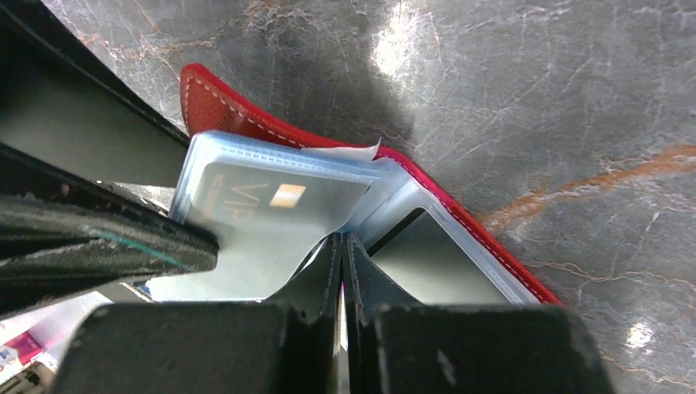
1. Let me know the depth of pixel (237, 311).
~1.3 in
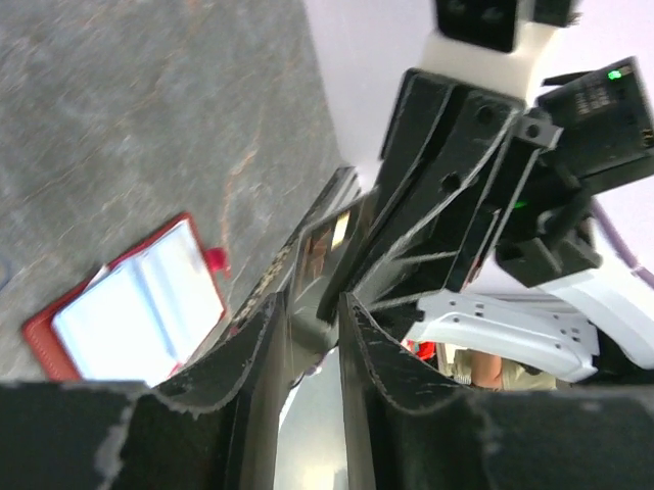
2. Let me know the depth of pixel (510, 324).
~18.1 in
